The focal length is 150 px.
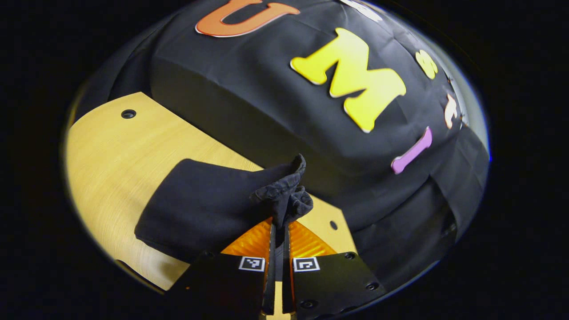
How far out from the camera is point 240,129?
0.40m

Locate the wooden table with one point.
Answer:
[106, 146]

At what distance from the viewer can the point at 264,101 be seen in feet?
1.15

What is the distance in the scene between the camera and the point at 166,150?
26.6 centimetres

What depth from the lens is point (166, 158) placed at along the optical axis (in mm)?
252

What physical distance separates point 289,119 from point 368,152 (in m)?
0.29

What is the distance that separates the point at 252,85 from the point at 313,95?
16.5cm

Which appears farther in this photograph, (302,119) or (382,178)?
(382,178)

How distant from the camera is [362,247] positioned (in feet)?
2.19

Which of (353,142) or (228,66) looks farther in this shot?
(353,142)

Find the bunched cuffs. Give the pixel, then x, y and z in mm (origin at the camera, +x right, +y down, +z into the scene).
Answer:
(284, 193), at (1, 28, 116)

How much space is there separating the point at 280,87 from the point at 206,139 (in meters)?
0.29

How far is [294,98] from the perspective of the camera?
0.34 metres

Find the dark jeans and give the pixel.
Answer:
(200,209)

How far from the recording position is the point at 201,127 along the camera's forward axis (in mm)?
382

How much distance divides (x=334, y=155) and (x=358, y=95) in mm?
231

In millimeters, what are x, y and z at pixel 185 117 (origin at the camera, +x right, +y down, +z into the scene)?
(-313, -168, 352)

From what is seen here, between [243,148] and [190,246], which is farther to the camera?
[243,148]

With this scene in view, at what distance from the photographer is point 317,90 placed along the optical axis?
13.09 inches

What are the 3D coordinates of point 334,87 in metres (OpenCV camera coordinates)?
(0.141, -0.238, 0.321)
